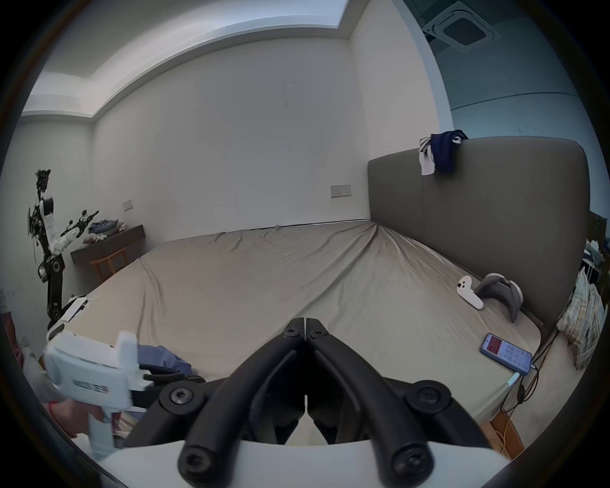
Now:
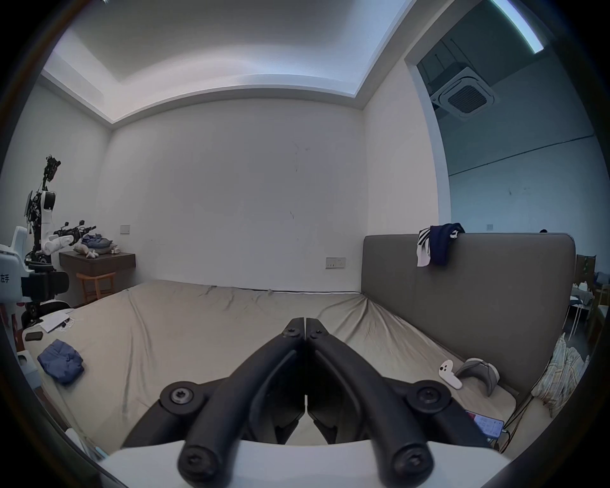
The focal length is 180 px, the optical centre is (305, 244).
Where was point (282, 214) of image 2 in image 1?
[278, 149]
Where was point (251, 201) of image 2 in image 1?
[244, 142]
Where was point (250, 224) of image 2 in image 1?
[248, 164]
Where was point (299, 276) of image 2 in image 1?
[304, 209]
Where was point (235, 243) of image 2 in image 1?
[235, 186]
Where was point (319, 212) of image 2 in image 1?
[316, 141]
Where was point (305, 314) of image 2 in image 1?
[313, 241]
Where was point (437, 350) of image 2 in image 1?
[452, 268]
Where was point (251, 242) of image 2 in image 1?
[252, 182]
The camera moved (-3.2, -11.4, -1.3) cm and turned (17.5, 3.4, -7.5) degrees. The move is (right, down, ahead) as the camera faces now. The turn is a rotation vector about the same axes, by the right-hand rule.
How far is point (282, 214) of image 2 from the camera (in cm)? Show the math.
Same point in image 1: (278, 149)
Lens distortion: too large to triangulate
Estimated depth: about 148.1 cm
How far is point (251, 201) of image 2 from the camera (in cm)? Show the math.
Same point in image 1: (244, 142)
Lens distortion: too large to triangulate
Estimated depth: about 144.4 cm
